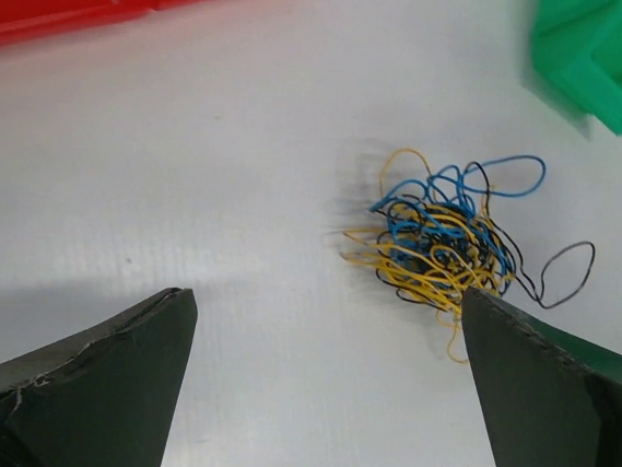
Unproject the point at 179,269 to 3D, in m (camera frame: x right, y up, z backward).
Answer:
(-0.062, -0.017, -0.227)

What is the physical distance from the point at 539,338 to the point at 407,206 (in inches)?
6.93

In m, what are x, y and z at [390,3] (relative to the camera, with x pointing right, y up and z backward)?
(0.054, 0.155, -0.319)

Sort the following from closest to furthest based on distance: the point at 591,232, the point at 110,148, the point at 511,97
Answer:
the point at 110,148 < the point at 511,97 < the point at 591,232

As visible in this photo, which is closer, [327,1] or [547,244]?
[327,1]

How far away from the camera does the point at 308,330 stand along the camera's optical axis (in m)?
0.262

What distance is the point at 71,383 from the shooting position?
8.1cm

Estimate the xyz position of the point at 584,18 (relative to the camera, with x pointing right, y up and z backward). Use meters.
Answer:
(0.216, 0.170, -0.364)

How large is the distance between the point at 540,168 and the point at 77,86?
35.7 cm

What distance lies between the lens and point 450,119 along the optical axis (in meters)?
0.342

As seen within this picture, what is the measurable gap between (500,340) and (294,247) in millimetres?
160

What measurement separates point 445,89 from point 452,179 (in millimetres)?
70

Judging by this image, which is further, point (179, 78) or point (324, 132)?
point (324, 132)

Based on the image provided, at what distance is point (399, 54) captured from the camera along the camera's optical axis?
1.047 ft

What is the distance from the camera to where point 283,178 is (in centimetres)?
26.1

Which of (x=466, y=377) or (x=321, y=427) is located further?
(x=466, y=377)

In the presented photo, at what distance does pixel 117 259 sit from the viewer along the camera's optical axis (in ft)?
0.694

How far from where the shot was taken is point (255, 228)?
0.249m

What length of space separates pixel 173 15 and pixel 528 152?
30.0 cm

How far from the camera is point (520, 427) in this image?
99 millimetres

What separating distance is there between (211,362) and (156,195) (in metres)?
0.084

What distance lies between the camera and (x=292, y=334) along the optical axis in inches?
10.09

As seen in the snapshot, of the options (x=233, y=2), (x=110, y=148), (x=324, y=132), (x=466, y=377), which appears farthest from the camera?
(x=466, y=377)
